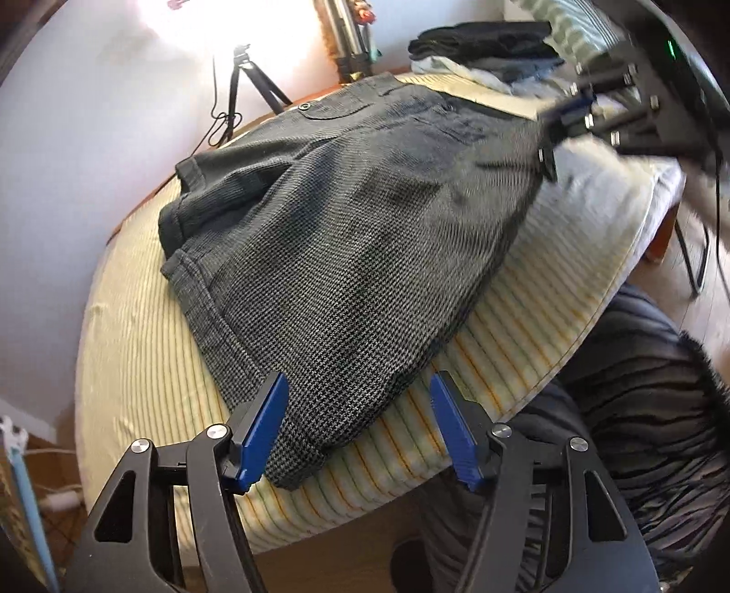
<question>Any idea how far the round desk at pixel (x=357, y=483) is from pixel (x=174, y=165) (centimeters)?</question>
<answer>approximately 65.2cm</answer>
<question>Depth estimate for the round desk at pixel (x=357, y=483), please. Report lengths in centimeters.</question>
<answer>approximately 12.0cm</answer>
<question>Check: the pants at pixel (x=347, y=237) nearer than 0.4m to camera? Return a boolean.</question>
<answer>true</answer>
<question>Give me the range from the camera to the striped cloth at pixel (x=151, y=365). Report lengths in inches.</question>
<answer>approximately 7.4in</answer>
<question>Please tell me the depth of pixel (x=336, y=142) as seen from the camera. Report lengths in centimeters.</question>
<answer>approximately 22.5cm</answer>
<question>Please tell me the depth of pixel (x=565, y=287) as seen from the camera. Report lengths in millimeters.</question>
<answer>approximately 139mm</answer>
